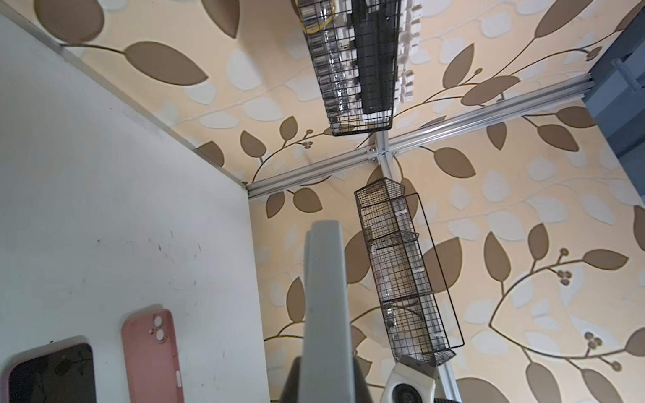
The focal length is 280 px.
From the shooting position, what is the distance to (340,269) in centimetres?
8.5

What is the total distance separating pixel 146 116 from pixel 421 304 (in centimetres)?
64.6

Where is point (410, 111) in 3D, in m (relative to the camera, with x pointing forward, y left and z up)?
(0.707, -0.219, 0.208)

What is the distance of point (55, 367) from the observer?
0.892 feet

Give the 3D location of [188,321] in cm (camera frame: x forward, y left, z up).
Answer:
(46.5, 22.4, -18.8)

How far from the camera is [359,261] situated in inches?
29.67

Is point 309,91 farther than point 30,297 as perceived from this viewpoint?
Yes

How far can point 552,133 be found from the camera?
72.7 cm

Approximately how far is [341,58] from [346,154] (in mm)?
513

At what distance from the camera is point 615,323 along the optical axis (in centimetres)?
57.6

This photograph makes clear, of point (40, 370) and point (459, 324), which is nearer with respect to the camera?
point (40, 370)

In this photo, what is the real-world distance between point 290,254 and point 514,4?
702 millimetres

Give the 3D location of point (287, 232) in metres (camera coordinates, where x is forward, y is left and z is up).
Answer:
(0.831, 0.102, -0.089)

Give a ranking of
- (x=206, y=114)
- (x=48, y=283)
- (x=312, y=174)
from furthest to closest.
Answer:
(x=312, y=174) → (x=206, y=114) → (x=48, y=283)

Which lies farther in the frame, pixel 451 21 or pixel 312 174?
pixel 312 174

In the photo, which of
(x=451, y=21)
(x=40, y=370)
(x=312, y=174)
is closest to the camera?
(x=40, y=370)

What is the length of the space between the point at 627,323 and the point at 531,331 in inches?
7.17

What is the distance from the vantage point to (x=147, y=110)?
527 mm

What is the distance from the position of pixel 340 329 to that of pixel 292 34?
486 millimetres

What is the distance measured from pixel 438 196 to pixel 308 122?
387mm

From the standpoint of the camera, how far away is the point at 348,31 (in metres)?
0.28

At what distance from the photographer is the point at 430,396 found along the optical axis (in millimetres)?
220

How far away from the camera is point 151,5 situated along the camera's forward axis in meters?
0.39
